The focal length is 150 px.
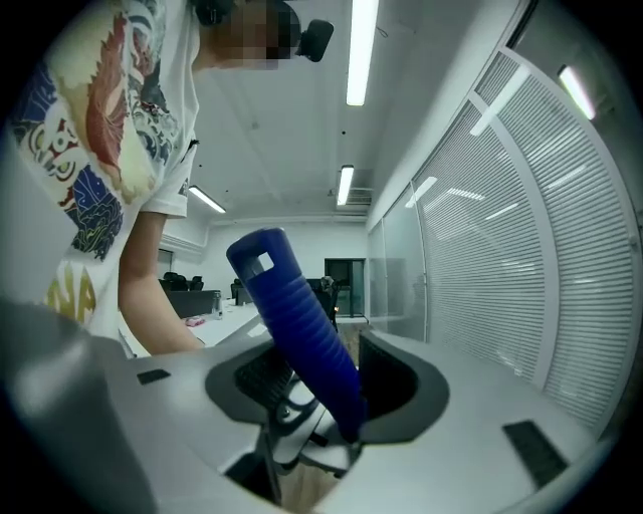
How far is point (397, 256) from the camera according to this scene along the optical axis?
2521 mm

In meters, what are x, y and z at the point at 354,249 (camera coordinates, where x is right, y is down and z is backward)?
(0.849, -0.240, -4.380)

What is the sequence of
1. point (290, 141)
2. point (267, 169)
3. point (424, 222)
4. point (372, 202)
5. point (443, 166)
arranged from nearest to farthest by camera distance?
point (443, 166) < point (424, 222) < point (290, 141) < point (267, 169) < point (372, 202)

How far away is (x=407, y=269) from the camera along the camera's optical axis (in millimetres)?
2115

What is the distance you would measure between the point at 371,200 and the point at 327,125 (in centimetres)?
243.2

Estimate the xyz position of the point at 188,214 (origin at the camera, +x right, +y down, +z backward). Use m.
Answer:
(-3.800, -1.207, -3.279)

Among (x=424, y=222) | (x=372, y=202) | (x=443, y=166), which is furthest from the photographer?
(x=372, y=202)

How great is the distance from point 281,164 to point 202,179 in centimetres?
247.1

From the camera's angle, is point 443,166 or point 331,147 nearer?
point 443,166

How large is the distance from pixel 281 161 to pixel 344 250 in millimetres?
2858

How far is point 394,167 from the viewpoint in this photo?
2658 mm

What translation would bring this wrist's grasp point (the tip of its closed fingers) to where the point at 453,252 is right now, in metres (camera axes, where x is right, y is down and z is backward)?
(1.209, -0.102, -1.064)

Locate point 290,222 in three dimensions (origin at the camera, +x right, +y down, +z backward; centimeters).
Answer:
(-103.5, -106.6, -443.5)

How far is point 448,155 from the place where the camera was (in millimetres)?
1121

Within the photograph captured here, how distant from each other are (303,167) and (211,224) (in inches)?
141.76

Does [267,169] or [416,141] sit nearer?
[416,141]

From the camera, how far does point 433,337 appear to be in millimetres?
1284

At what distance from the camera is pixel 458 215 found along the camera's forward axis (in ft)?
3.611

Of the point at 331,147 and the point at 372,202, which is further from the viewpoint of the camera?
the point at 372,202

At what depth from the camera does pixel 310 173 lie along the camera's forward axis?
350.6cm

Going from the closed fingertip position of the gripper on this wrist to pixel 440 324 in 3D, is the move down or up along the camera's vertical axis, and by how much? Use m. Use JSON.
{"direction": "down", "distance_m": 0.618}

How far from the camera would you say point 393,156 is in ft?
8.772

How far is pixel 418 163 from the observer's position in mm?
1737

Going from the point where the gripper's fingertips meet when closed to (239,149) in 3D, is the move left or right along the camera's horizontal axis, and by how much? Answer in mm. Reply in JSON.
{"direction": "left", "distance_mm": 1822}

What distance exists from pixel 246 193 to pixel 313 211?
2.254m

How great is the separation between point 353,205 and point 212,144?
3840 mm

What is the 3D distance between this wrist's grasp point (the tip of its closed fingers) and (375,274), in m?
3.886
